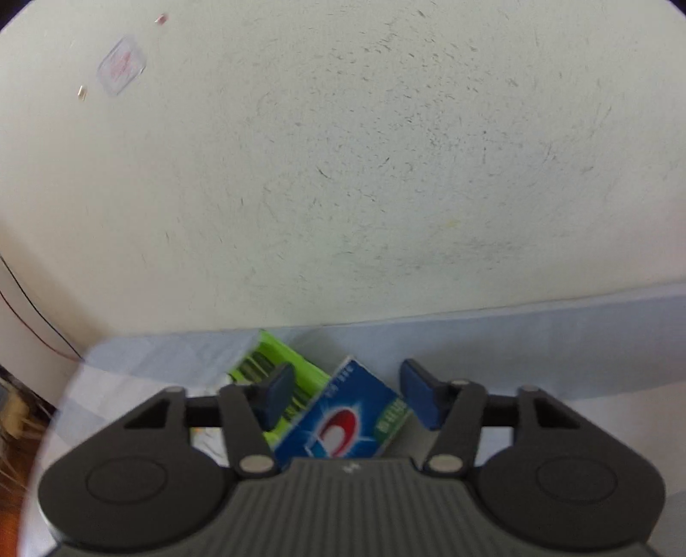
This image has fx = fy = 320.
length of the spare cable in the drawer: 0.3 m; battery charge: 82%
What is the distance between the camera and the surface at 139,146?
136 millimetres.

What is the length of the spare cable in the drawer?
The spare cable in the drawer is 0.3 m long.

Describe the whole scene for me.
A dark gripper reaches in from the bottom of the view, over a surface covered with pale blue and white striped cloth. Between its jaws are a blue packet with a red and white design and a bright green item. Behind them is an off-white wall with scuff marks and a small sticker-like patch.

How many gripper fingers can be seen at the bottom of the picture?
There are two gripper fingers.

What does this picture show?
It shows a dark gripper over a blue packet and a green item on a striped cloth, in front of a scuffed pale wall.

